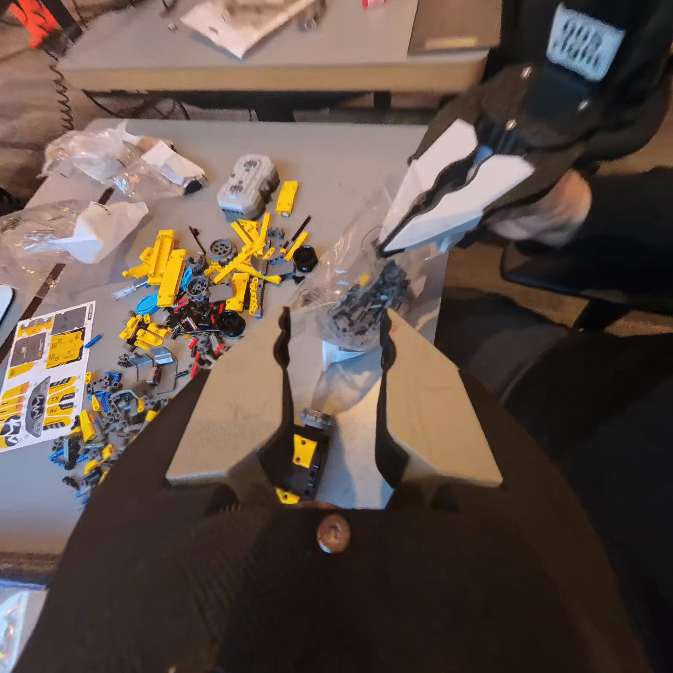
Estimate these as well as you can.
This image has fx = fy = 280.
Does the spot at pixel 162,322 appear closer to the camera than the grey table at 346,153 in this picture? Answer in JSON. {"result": true}
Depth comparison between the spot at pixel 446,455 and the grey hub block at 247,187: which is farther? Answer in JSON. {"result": "grey hub block at 247,187"}
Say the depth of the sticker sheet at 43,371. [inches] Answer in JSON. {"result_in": 15.3}
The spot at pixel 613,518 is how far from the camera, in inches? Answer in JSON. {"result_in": 8.2}
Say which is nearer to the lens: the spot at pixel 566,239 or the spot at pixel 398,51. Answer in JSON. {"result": "spot at pixel 566,239"}
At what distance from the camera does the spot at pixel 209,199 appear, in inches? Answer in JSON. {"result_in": 18.1}
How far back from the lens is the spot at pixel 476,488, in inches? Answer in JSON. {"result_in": 2.4}
